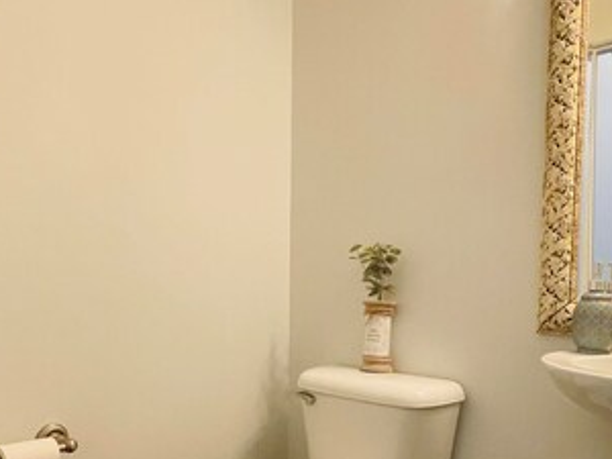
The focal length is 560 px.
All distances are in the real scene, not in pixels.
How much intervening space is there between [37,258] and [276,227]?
0.76 m

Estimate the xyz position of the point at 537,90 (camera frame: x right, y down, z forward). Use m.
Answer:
(0.57, -0.33, 1.41)

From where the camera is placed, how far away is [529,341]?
4.39 feet

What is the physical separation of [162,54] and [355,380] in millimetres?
1011

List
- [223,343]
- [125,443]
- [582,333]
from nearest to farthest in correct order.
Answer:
[582,333], [125,443], [223,343]

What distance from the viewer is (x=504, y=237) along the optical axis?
4.66 ft

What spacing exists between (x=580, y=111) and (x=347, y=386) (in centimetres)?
87

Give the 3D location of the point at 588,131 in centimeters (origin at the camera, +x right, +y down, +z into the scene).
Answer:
(67, -22, 134)

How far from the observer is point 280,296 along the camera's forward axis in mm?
1855

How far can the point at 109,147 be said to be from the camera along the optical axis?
4.81 feet

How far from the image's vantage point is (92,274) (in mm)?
1400

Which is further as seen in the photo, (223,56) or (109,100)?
(223,56)

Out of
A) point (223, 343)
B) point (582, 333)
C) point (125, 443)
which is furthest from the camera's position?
point (223, 343)

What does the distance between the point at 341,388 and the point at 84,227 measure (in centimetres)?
76

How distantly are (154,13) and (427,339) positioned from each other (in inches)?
44.7

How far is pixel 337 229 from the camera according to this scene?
5.81 ft

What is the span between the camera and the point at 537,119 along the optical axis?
1.40 metres

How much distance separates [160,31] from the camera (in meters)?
1.61

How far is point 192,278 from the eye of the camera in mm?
1614

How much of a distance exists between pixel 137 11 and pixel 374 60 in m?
0.66

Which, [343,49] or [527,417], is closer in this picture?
[527,417]

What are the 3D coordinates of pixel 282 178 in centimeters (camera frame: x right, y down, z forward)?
(-7, -15, 190)

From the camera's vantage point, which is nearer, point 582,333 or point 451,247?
point 582,333
